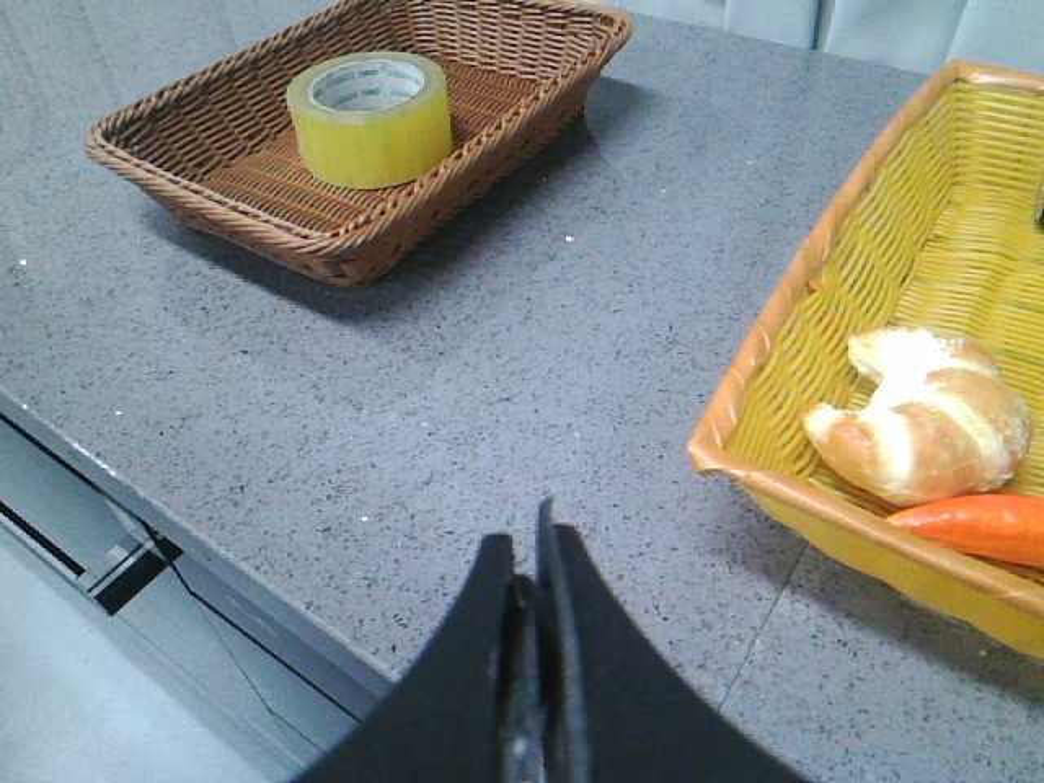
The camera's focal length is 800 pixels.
Input: Would it be incorrect to say the tape seen at (400,110) sits farther from the lens than the carrot seen at (990,526)?
Output: no
Input: Sweeping your eyes across from the right edge, would the yellow basket seen at (930,237) be seen before or after the midpoint?
Output: before
Input: Of two statements, 'the croissant seen at (940,431) is left of the centre' and 'the croissant seen at (940,431) is right of the centre', which is true, the second or the first?
Output: the second
Input: If this picture were projected onto a translucent screen, which side would the carrot seen at (990,526) be on for someone watching from behind it: right or left?
Output: left
Input: If this photo were cropped to just its right half, would most of the carrot seen at (990,526) survive the crop?
Output: yes
Input: Filling the blank in 'the croissant seen at (940,431) is to the ___ of the tape seen at (400,110)', which word makes it true, right or left?
Output: right
